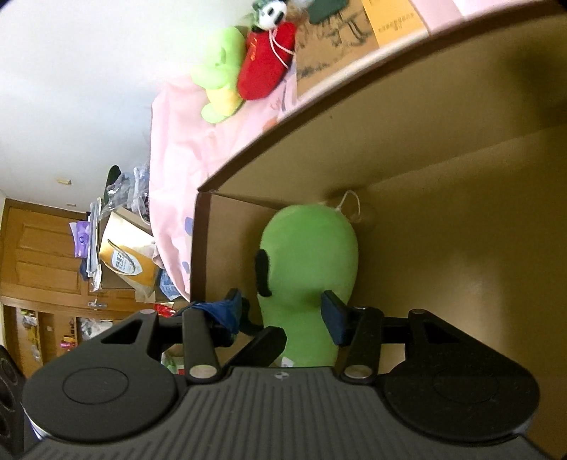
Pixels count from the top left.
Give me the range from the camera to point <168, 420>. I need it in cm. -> approx. 3.9 centimetres
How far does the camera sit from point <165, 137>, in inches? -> approx. 21.5 inches
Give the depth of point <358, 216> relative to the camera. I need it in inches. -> approx. 8.6 inches
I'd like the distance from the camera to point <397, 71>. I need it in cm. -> approx. 9.8 centimetres
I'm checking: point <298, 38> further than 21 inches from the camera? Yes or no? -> no
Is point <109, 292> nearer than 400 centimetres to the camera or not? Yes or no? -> yes
